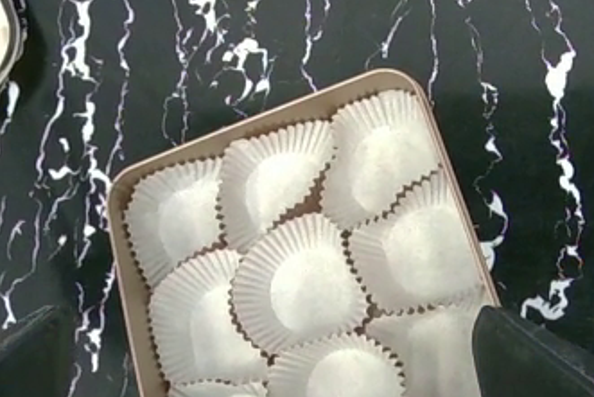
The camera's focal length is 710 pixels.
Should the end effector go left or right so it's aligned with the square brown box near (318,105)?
Right.
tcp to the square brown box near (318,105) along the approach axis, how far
22 centimeters.
